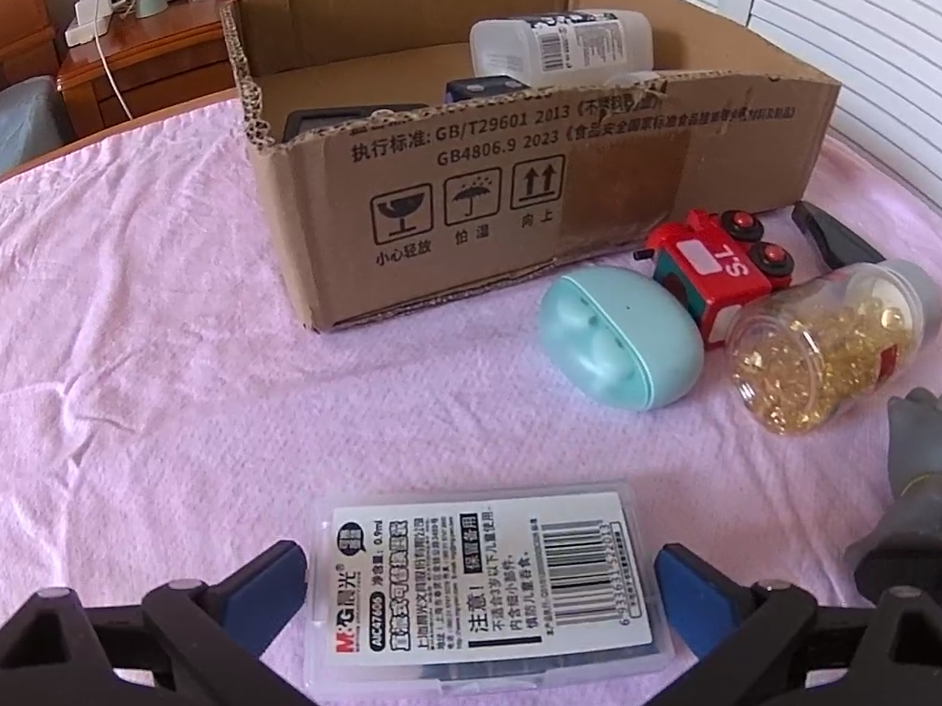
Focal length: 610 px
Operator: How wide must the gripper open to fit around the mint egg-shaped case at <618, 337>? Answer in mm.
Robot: approximately 58 millimeters
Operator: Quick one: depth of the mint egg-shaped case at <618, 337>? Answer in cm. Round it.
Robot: approximately 18 centimeters
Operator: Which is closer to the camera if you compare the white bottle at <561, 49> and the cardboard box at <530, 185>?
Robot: the cardboard box
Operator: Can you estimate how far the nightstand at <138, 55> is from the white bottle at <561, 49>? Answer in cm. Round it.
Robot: approximately 69 centimeters
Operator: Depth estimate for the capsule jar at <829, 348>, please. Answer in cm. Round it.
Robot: approximately 16 centimeters
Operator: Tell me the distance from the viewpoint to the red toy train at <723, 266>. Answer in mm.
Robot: approximately 197 millimeters
